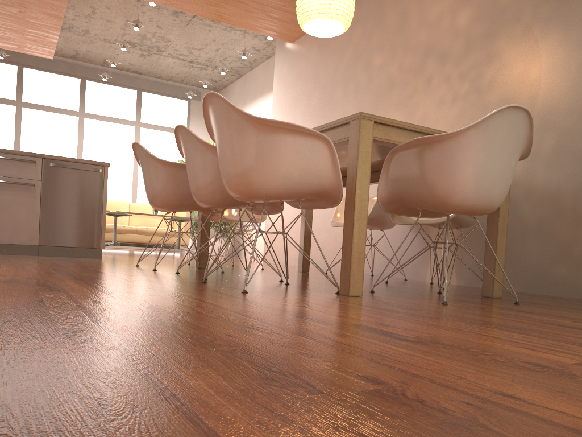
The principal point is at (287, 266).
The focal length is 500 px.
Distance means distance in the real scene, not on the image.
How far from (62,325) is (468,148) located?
1776 millimetres

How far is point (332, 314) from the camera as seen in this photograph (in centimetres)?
155

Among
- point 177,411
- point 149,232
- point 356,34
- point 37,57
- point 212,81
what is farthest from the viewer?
point 212,81

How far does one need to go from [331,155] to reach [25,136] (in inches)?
329

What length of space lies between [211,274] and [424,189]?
1.53 metres

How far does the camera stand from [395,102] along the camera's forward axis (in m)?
4.59

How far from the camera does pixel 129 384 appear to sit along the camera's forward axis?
0.66m

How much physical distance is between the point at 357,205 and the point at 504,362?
4.39 ft

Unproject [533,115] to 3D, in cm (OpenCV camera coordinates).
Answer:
(166, -102, 337)

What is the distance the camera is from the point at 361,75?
5.05 metres

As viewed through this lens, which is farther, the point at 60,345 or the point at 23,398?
the point at 60,345

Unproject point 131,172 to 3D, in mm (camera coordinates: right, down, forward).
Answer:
(-3035, -1835, 9742)

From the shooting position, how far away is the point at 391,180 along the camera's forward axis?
243cm

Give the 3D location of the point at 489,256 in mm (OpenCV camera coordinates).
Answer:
(1094, -56, 2713)

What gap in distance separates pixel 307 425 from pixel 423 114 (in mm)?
4158

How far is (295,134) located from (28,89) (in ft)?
27.8

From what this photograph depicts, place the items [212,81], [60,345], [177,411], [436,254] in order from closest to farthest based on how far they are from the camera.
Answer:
[177,411]
[60,345]
[436,254]
[212,81]

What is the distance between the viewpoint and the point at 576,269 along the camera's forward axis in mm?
3079

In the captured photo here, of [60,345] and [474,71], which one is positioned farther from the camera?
[474,71]

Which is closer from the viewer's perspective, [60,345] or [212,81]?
[60,345]

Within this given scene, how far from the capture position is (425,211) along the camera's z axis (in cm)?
263

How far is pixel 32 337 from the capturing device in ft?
3.05

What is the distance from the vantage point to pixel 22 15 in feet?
18.4
